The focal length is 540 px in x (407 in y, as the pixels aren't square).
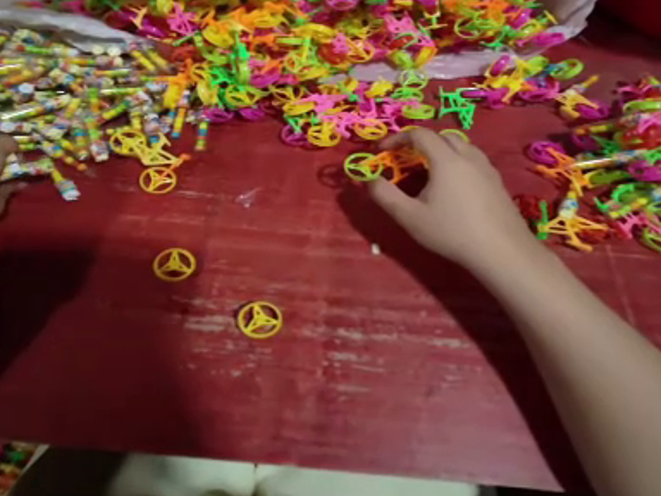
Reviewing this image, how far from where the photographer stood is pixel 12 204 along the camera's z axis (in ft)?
1.440

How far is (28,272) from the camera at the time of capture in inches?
16.44

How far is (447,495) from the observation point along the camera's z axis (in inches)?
19.40

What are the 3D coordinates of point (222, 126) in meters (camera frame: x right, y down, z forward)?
(-0.100, -0.146, 0.482)

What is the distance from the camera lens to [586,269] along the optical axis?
1.549 ft

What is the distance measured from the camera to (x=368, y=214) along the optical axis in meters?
0.456

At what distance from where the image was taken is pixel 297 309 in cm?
42.6

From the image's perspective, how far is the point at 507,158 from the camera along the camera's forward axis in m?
0.503

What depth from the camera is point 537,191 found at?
1.615ft

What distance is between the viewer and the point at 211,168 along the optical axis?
0.467 m
